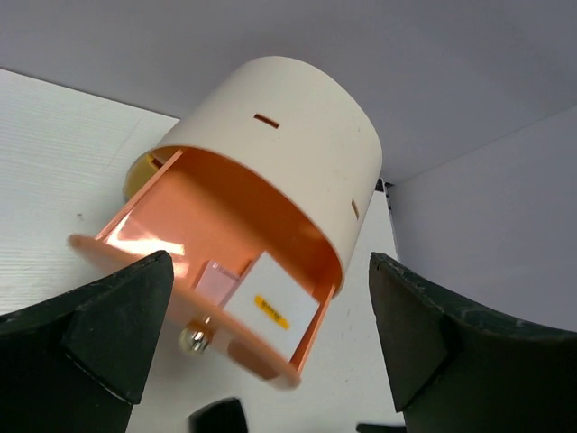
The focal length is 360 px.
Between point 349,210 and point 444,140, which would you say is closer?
point 349,210

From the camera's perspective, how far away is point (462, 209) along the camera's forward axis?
0.71m

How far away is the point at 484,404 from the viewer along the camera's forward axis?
0.07 m

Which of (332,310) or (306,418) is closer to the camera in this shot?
(306,418)

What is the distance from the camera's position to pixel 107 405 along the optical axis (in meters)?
0.10

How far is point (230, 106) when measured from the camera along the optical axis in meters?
0.30

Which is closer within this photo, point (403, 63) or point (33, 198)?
point (33, 198)

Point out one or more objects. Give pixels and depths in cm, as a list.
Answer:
- pink square (216,281): 28.4 cm
- white palette (270,305): 29.4 cm

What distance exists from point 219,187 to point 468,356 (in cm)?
26.3

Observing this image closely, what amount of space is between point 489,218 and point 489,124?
175mm

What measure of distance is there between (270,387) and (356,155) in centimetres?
33.9

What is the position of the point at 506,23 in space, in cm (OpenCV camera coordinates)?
(25.7, -22.5, 40.1)

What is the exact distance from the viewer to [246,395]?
0.47 metres

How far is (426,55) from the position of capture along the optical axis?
0.44 m

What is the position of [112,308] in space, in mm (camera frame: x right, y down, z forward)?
(-47, 24, 98)

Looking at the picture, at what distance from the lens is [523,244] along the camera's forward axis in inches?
24.14

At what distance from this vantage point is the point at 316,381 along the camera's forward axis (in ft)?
1.76

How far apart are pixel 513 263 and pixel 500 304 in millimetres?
76
